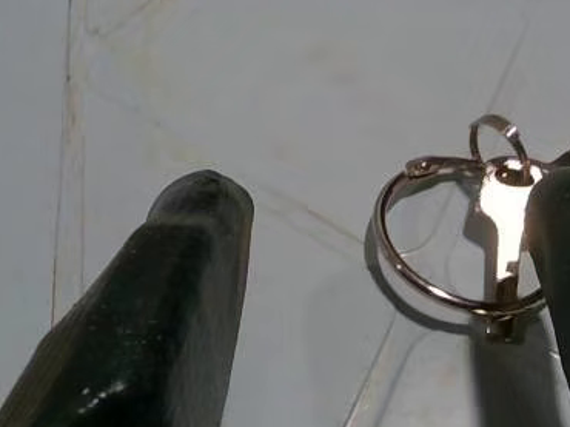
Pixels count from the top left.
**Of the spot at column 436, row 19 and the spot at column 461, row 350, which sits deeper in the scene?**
the spot at column 436, row 19

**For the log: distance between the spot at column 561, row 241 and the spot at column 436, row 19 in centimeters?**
10.0 cm

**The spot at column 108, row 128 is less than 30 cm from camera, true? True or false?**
true

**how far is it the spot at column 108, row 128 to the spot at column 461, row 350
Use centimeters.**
9.2 cm

